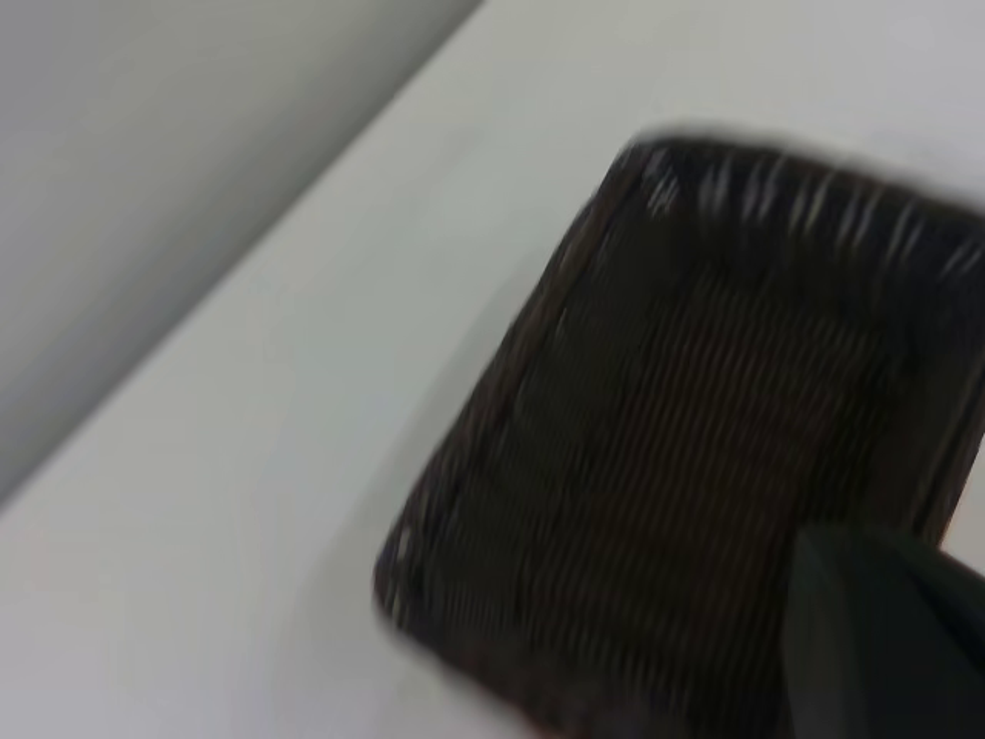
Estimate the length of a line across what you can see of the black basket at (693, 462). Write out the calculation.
Physical size ≈ 21.2 cm
Opposite edges: (514, 321), (844, 519)
Size in the image = √((844 - 514)² + (519 - 321)²) = 385 px
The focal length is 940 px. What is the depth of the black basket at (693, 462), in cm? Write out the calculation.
Distance = focal length × physical size / size in the image = 940 × 21.2 / 385 = 51.8 cm
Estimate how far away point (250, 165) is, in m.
0.741
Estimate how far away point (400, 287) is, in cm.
67.4
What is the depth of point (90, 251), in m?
0.663
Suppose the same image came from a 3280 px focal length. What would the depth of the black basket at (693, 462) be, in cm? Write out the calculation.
Distance = focal length × physical size / size in the image = 3280 × 21.2 / 385 = 180.6 cm
